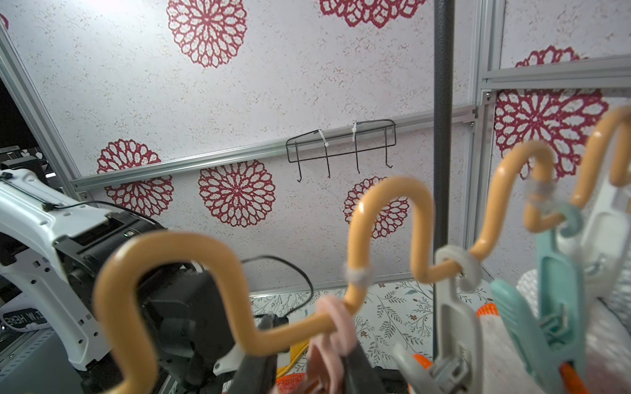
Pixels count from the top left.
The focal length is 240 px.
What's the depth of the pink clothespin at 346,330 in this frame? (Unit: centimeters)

7.3 cm

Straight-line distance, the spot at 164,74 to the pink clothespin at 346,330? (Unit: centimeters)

65.4 cm

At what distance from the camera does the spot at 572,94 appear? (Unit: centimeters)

36.3 cm

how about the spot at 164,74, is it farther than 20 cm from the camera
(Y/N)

Y

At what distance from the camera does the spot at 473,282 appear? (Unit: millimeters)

106 mm

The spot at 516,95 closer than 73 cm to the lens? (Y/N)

Y

